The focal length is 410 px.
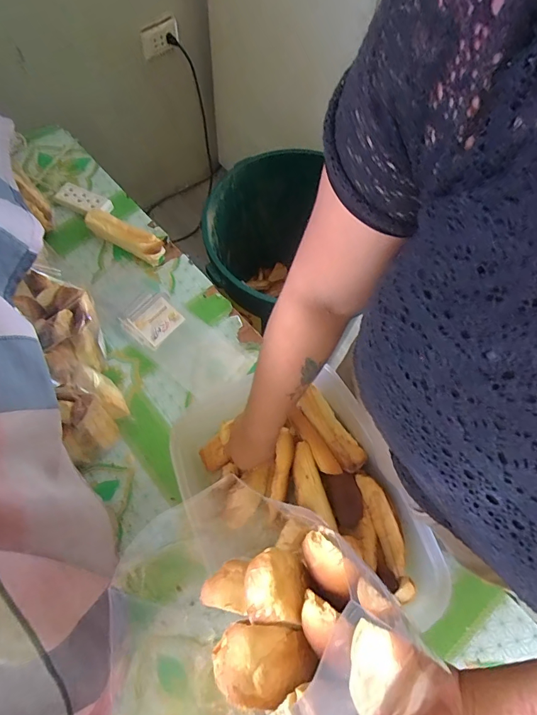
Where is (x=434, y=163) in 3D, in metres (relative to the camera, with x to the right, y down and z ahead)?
(0.076, -0.088, 0.188)

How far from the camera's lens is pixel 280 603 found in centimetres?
26.4

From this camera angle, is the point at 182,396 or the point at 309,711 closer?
the point at 309,711

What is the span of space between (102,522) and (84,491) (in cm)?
4.2

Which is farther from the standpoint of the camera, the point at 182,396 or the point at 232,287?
the point at 232,287

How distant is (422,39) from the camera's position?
16.8cm

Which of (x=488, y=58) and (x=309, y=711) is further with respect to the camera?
(x=309, y=711)

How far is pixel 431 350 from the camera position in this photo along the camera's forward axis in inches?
7.94

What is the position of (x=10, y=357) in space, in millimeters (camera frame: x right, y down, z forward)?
(-246, 0, 394)

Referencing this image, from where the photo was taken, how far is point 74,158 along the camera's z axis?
82.2cm

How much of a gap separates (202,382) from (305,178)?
679mm

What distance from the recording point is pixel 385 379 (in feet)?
0.76

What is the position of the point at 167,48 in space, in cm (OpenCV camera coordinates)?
(-29.6, -90.6, 121.0)

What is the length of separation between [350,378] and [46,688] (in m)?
0.41

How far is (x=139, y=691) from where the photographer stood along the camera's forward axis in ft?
1.68

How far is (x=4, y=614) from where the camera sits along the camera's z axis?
30.1 centimetres

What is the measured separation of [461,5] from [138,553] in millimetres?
626

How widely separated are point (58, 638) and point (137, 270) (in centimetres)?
55.4

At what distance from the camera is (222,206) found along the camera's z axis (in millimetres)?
984

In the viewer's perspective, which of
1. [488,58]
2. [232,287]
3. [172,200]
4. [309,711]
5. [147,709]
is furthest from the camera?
[172,200]

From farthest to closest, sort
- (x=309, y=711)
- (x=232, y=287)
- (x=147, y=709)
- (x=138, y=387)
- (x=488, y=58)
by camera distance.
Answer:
(x=232, y=287)
(x=138, y=387)
(x=147, y=709)
(x=309, y=711)
(x=488, y=58)

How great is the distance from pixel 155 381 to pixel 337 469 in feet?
1.06

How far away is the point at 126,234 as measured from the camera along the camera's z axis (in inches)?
27.84
